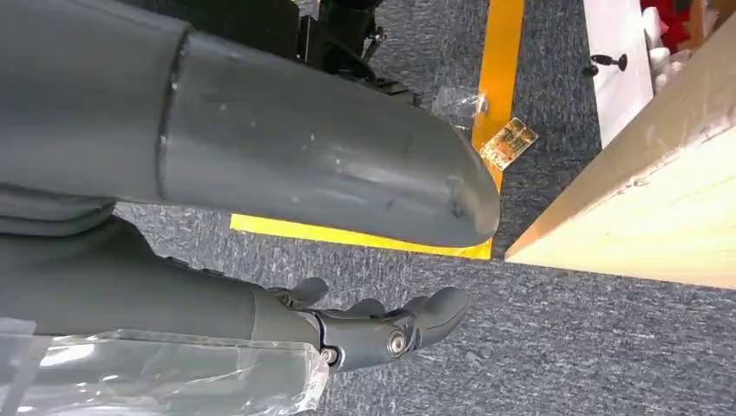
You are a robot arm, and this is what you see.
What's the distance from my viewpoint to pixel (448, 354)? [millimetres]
651
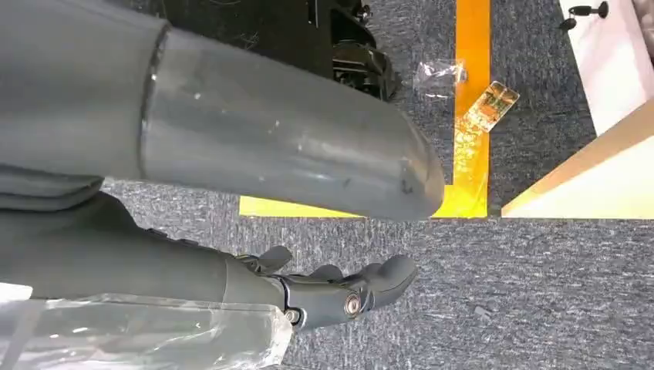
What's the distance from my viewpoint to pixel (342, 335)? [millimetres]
676
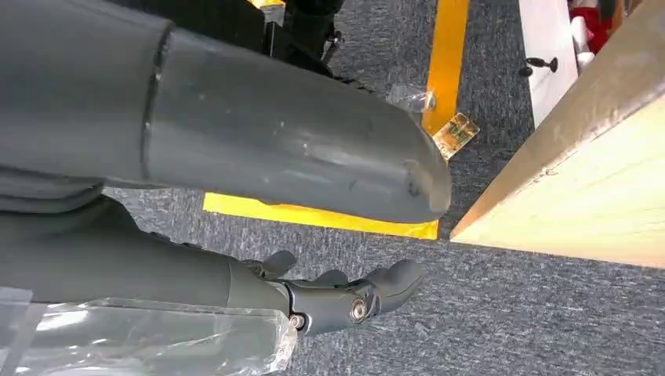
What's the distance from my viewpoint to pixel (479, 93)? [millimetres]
679
